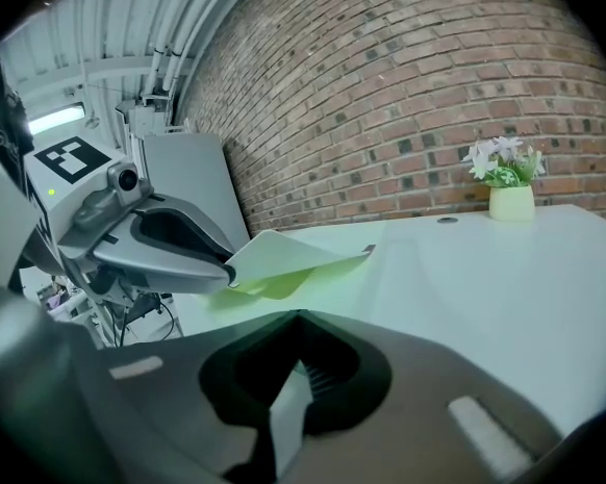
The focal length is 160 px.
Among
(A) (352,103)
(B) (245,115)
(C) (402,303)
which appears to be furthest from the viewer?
(B) (245,115)

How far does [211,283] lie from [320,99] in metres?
0.711

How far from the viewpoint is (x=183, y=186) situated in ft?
2.346

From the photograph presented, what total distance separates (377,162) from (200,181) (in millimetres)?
922

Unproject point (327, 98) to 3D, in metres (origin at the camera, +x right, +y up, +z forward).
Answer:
(0.098, 0.544, 0.465)

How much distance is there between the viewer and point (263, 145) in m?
0.743

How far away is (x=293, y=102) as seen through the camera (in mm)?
546

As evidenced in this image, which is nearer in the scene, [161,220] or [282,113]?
[161,220]

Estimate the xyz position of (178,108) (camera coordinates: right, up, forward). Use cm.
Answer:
(-162.9, 174.3, 131.6)

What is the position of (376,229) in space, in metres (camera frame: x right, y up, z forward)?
(0.225, 0.037, 0.459)

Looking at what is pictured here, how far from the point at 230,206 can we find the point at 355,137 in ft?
2.679

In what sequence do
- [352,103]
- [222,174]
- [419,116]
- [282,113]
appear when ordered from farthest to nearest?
[222,174] → [282,113] → [352,103] → [419,116]

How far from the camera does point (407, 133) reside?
1.242 feet

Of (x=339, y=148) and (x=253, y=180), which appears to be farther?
(x=253, y=180)

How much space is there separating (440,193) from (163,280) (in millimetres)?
632

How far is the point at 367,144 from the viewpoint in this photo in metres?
0.469

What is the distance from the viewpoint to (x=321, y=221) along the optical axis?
72.1cm

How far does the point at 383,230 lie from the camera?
16.91 inches

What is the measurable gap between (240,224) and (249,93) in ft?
2.663

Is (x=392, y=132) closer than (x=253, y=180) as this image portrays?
Yes

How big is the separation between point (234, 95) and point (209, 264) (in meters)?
1.178

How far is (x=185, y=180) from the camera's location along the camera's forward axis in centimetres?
72.1

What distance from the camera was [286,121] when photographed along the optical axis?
1.990 feet
